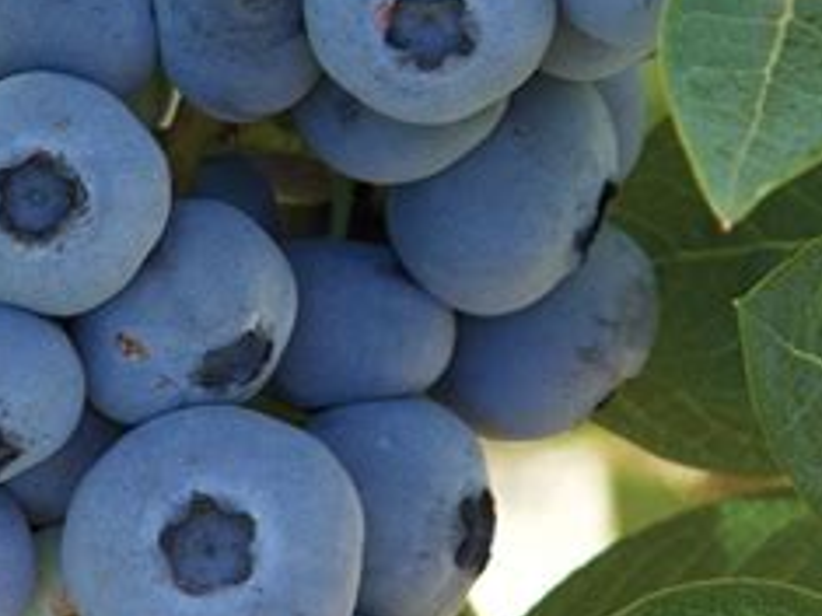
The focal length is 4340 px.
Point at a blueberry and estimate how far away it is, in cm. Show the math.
Location: (215, 554)
Endpoints: (71, 593), (358, 512)
Span in pixels = √((358 − 71)² + (593 − 512)²) = 298 px
Real span ≈ 1.8 cm
Distance from the camera = focal length × real span / span in pixels = 4340 × 1.8 / 298 = 26.2 cm
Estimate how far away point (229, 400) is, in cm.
27.1
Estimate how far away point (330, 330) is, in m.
0.28
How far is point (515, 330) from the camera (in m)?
0.29
